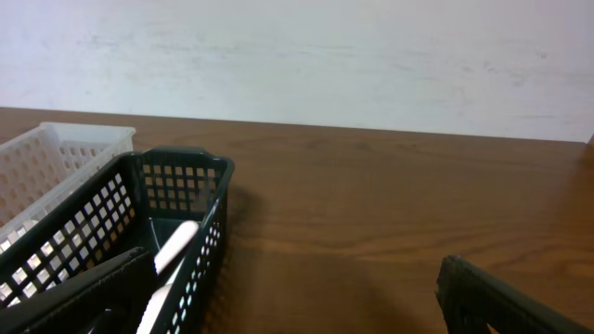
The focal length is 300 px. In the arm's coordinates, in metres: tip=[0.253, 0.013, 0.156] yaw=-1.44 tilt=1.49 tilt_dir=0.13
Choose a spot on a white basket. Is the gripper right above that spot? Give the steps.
White basket: at (57, 154)
Going straight down, the gripper lands: below the image
Gap right in the image ≈ -0.300 m
Gap up in the image ≈ 0.265 m
Image right, in the arm's axes = (cos(yaw), sin(yaw)) = (cos(-1.44), sin(-1.44)) = (0.130, -0.991)
Image up, in the arm's axes = (-sin(yaw), cos(yaw)) = (0.991, 0.130)
Move = gap right × image right + gap up × image up = -0.300 × (0.130, -0.991) + 0.265 × (0.991, 0.130) = (0.224, 0.332) m
Target = tip + move = (0.253, 0.013) + (0.224, 0.332) = (0.477, 0.345) m
Distance to move = √(0.224² + 0.332²) = 0.400 m
Lined up (within 0.02 m)? 0.400 ≥ 0.02, so no
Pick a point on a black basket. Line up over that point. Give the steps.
Black basket: at (158, 188)
Going straight down, the gripper lands: below the image
Gap right in the image ≈ -0.156 m
Gap up in the image ≈ 0.216 m
Image right, in the arm's axes = (cos(yaw), sin(yaw)) = (cos(-1.44), sin(-1.44)) = (0.130, -0.991)
Image up, in the arm's axes = (-sin(yaw), cos(yaw)) = (0.991, 0.130)
Move = gap right × image right + gap up × image up = -0.156 × (0.130, -0.991) + 0.216 × (0.991, 0.130) = (0.194, 0.183) m
Target = tip + move = (0.253, 0.013) + (0.194, 0.183) = (0.447, 0.196) m
Distance to move = √(0.194² + 0.183²) = 0.267 m
Lined up before moving (within 0.02 m)? 0.267 ≥ 0.02, so no
